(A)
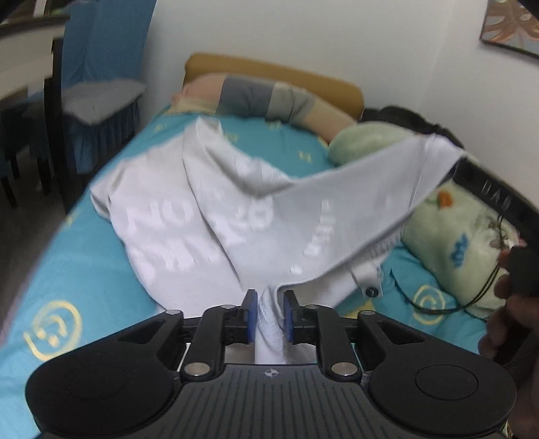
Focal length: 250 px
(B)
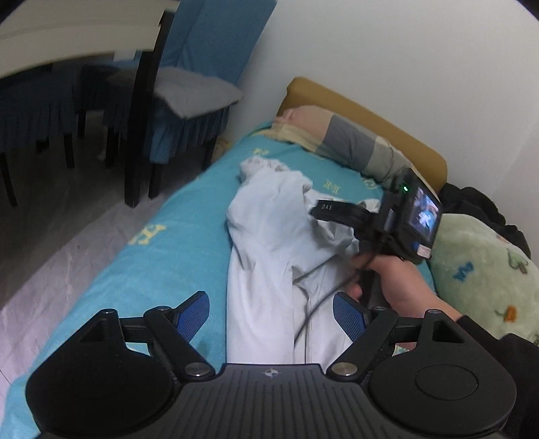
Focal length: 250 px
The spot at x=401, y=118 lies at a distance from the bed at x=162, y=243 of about 1.137m.
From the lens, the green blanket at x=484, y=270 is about 0.384m away.
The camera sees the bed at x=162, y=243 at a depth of 0.303m.
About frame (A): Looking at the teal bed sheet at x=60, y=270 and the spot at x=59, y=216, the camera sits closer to the teal bed sheet at x=60, y=270.
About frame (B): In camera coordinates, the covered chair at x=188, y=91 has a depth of 0.691m.
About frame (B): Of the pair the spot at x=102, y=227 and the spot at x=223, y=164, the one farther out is the spot at x=102, y=227.
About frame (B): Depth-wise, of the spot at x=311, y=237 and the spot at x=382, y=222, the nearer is the spot at x=382, y=222.
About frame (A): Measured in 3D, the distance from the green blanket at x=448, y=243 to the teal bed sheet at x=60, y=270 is 0.607m.
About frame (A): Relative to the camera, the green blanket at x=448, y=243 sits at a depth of 0.379m.
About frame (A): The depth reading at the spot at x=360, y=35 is 0.877m.
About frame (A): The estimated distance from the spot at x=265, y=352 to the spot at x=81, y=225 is 0.329m.
